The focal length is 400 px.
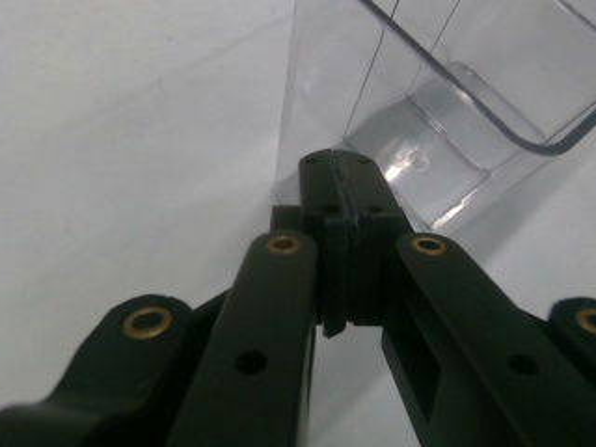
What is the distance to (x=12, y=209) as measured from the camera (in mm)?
149

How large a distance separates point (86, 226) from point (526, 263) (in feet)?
0.574

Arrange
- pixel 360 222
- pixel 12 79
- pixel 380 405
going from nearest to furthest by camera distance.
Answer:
pixel 360 222 < pixel 380 405 < pixel 12 79

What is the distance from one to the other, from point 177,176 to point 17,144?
6.5cm

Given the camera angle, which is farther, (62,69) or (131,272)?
(62,69)

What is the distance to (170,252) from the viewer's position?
0.149m

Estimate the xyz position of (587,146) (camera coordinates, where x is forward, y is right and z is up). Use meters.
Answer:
(0.193, 0.142, 0.038)

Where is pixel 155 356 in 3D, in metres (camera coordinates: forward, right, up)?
(0.057, -0.020, -0.019)

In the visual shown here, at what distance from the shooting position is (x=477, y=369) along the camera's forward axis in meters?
0.052

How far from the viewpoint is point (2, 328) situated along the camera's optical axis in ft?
0.433

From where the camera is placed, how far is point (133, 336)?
61 mm

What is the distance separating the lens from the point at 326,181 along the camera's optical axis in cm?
10.0

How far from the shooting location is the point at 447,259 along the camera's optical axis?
76mm

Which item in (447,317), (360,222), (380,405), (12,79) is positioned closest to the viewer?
(447,317)

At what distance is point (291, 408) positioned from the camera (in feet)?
0.156

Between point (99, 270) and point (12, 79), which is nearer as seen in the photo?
point (99, 270)

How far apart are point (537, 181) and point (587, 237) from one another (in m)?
0.032

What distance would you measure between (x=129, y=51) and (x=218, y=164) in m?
0.072

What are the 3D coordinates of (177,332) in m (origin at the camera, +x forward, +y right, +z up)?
(0.061, -0.018, -0.017)

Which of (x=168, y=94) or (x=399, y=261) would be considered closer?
(x=399, y=261)

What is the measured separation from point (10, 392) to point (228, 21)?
17.7 centimetres

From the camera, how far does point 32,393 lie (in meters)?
0.126

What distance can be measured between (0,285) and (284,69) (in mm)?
143
